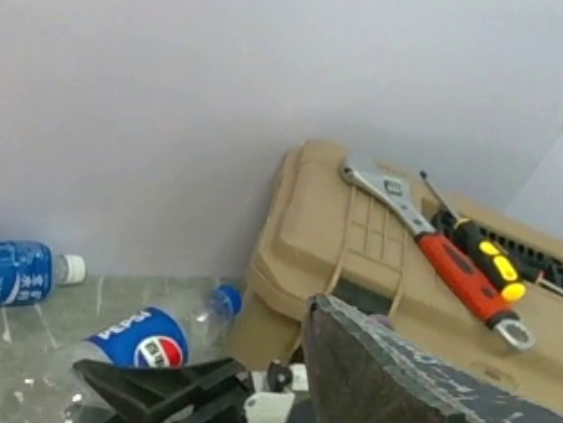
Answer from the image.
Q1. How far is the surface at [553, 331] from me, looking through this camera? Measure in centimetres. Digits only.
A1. 74.3

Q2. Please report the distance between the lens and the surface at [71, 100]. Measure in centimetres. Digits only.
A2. 72.7

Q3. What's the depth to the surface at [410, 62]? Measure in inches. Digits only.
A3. 34.4

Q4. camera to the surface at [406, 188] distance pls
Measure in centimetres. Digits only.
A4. 81.4

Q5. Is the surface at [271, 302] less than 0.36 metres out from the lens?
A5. Nope

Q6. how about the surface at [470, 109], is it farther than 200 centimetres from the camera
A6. Nope

